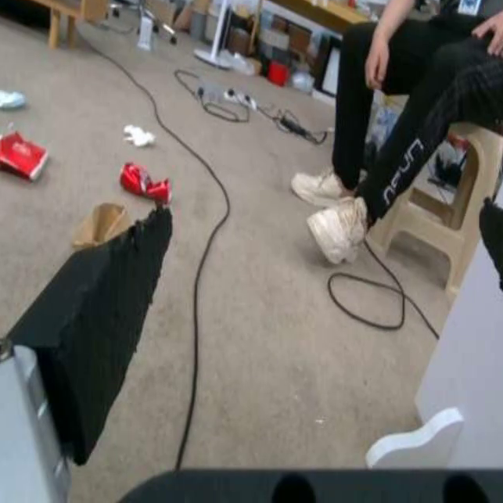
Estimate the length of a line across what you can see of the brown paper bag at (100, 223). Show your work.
Actual span ~ 11.6 cm
Edges: (72, 237), (127, 210)
Span in the image = sqrt((127 - 72)**2 + (237 - 210)**2) = 61 px
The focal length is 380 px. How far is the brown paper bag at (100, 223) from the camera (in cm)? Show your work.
Depth = focal length * actual span / span in the image = 380 * 11.6 / 61 = 72.3 cm
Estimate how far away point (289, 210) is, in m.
1.350
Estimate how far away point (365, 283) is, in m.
1.121
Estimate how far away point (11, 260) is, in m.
0.685
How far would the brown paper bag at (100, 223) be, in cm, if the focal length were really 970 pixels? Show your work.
Depth = focal length * actual span / span in the image = 970 * 11.6 / 61 = 184.5 cm
